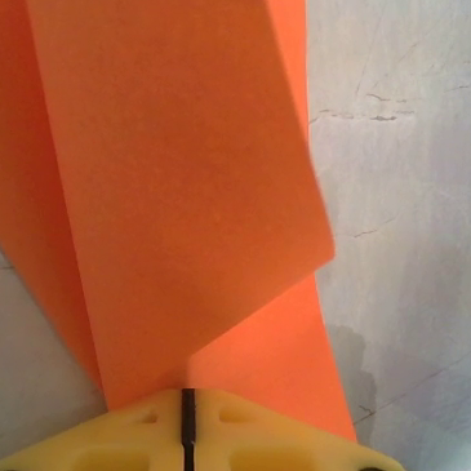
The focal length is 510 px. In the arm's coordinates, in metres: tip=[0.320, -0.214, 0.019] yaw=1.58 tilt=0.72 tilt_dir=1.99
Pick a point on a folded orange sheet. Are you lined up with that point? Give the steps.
Folded orange sheet: pixel (165, 146)
Going straight down, the gripper lands at: (178, 410)
Error right in the image ~ -0.007 m
Error up in the image ~ 0.049 m
Image right, in the arm's axes = (cos(yaw), sin(yaw)) = (cos(1.58), sin(1.58)) = (-0.009, 1.000)
Image up, in the arm's axes = (-sin(yaw), cos(yaw)) = (-1.000, -0.009)
Move = error right * image right + error up * image up = -0.007 * (-0.009, 1.000) + 0.049 * (-1.000, -0.009) = (-0.049, -0.007) m
Goal = tip + move = (0.320, -0.214) + (-0.049, -0.007) = (0.271, -0.221) m
Distance to move = sqrt((-0.049)**2 + (-0.007)**2) = 0.049 m
Lined up (within 0.02 m)? 0.049 >= 0.02, so no
